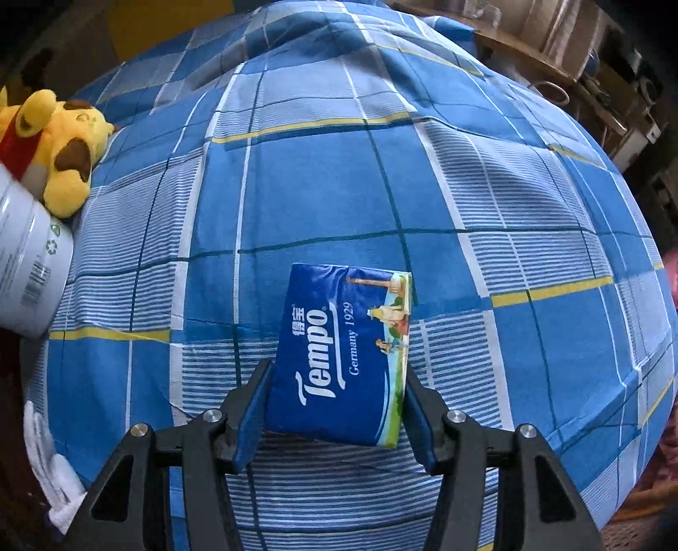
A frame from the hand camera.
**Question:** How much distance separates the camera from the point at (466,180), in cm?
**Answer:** 15.5

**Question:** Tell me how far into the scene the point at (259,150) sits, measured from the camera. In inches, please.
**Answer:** 6.6

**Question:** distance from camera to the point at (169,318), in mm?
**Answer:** 128

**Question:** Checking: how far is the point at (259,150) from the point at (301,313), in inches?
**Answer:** 5.5

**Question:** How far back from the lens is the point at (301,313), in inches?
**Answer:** 4.1

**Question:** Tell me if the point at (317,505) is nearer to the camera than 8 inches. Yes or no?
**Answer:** Yes.

